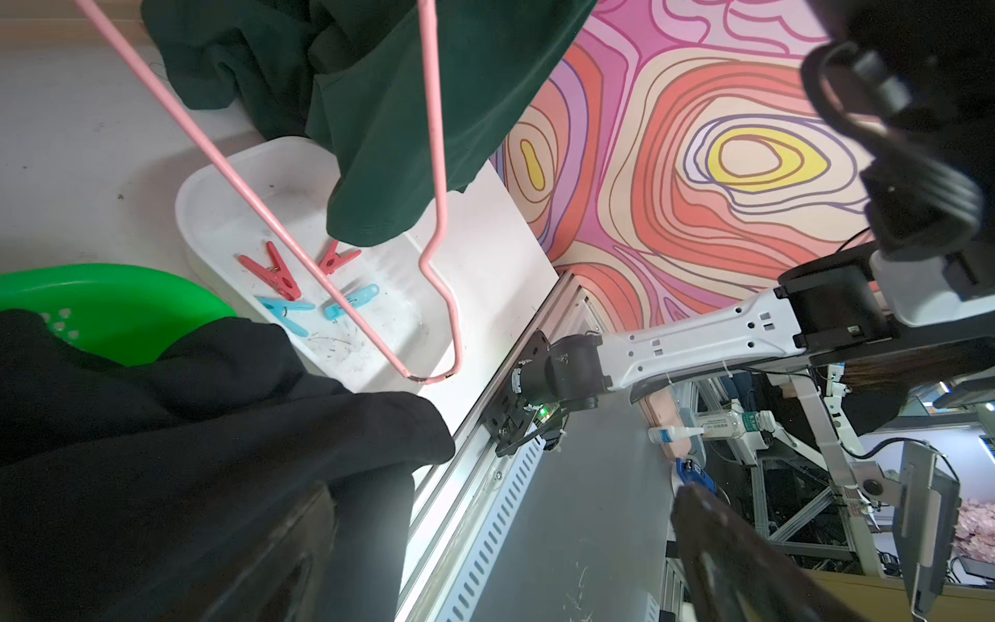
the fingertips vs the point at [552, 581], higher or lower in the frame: higher
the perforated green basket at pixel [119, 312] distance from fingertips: 9.7 inches
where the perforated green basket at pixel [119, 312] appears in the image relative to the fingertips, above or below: above
